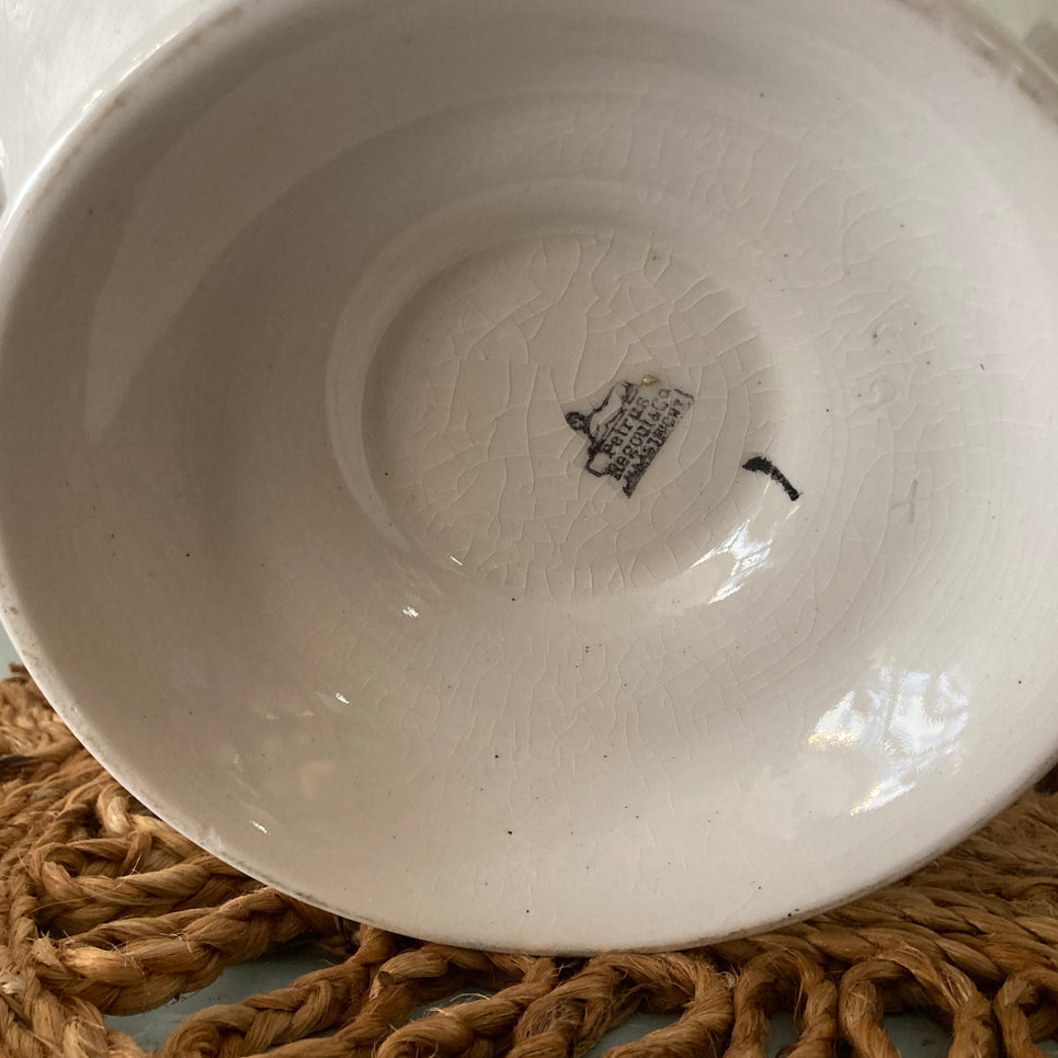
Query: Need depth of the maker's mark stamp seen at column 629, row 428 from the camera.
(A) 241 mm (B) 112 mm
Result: (A) 241 mm
